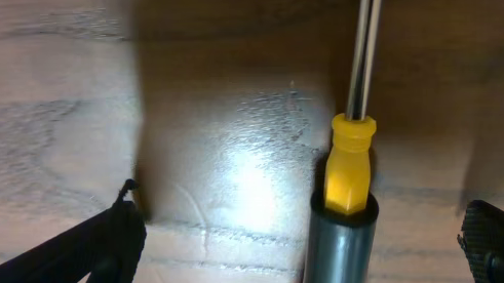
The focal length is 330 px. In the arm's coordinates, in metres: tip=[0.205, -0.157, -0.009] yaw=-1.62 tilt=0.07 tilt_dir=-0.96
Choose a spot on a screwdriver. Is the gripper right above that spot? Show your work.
Screwdriver: at (345, 205)
Where the gripper would land: (299, 229)
Error right in the picture ≈ 0.011 m
Error up in the picture ≈ 0.015 m
Picture right, in the arm's axes = (cos(yaw), sin(yaw)) = (cos(-1.62), sin(-1.62)) = (-0.049, -0.999)
Picture up, in the arm's axes = (-sin(yaw), cos(yaw)) = (0.999, -0.049)
Move = error right × picture right + error up × picture up = 0.011 × (-0.049, -0.999) + 0.015 × (0.999, -0.049) = (0.014, -0.012) m
Goal = tip + move = (0.205, -0.157) + (0.014, -0.012) = (0.219, -0.169) m
Length of the move = √(0.014² + (-0.012)²) = 0.018 m
Lined up (within 0.02 m)? 0.018 < 0.02, so yes
